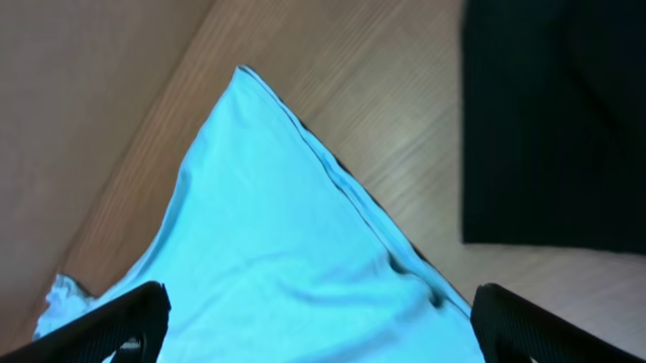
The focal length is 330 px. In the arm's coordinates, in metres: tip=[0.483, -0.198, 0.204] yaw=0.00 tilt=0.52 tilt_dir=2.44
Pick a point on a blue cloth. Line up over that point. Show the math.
Blue cloth: pixel (301, 283)
Spot straight below the gripper: (418, 198)
Gap right in the picture ~ -0.115 m
Gap up in the picture ~ -0.099 m
Picture right, in the arm's axes = (cos(yaw), sin(yaw)) = (cos(0.00), sin(0.00)) = (1.000, 0.000)
Picture up, in the arm's axes = (-sin(yaw), cos(yaw)) = (0.000, 1.000)
Move = gap right * picture right + gap up * picture up = -0.115 * (1.000, 0.000) + (-0.099) * (0.000, 1.000) = (-0.115, -0.099) m
New position = tip + move = (0.483, -0.198) + (-0.115, -0.099) = (0.368, -0.297) m
Distance to move = sqrt((-0.115)**2 + (-0.099)**2) = 0.152 m
Lined up before moving (within 0.02 m)? 0.152 >= 0.02, so no
